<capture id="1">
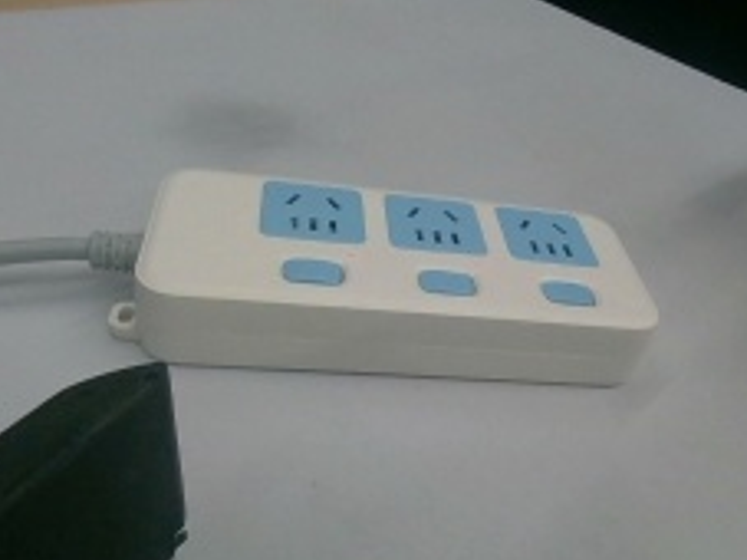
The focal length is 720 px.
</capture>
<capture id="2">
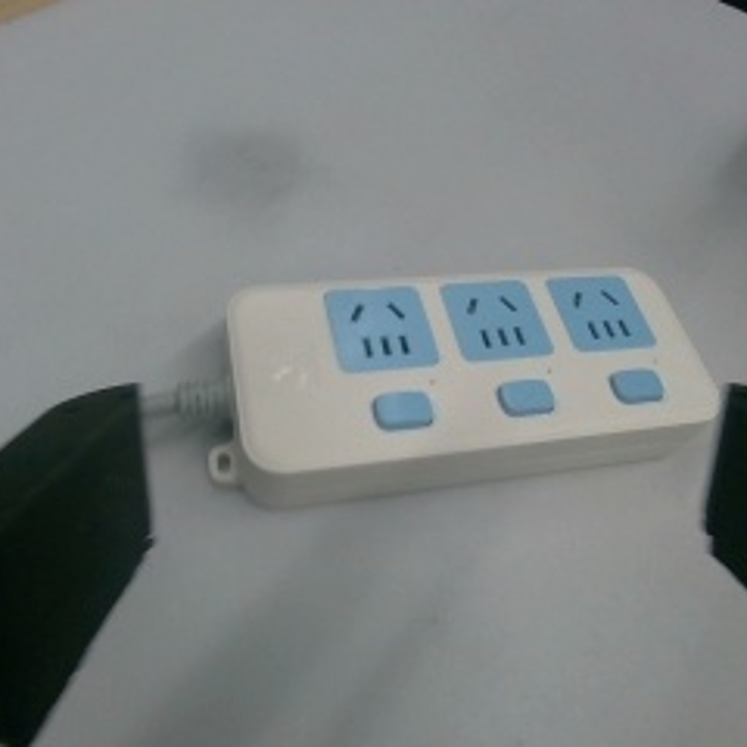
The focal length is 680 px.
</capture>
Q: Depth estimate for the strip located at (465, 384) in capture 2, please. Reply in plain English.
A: 221 millimeters or so.
